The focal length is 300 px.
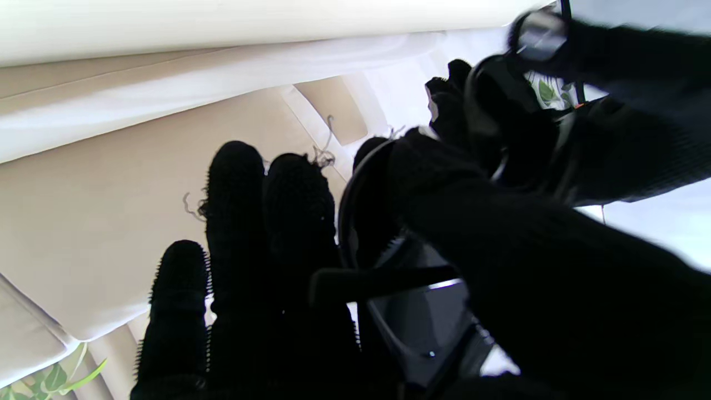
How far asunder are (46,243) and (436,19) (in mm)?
687

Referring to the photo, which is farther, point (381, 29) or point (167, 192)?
point (381, 29)

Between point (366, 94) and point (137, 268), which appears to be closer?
point (137, 268)

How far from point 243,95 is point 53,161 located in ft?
0.76

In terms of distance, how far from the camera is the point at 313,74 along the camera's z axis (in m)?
0.49

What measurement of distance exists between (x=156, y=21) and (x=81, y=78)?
11.9 centimetres

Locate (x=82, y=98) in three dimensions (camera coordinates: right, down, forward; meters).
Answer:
(-0.295, -0.114, 0.340)

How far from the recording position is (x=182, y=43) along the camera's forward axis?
379 millimetres

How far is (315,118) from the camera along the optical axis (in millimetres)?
477

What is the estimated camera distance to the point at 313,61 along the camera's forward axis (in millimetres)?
499

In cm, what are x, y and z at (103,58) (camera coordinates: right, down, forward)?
(-28.6, -16.8, 35.8)

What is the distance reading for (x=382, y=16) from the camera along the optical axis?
0.50m

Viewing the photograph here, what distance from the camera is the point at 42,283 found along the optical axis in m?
0.31

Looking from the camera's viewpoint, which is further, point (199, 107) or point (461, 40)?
point (461, 40)

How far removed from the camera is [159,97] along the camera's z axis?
377 mm

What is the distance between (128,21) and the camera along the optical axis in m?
0.30

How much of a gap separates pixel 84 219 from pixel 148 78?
0.18 m
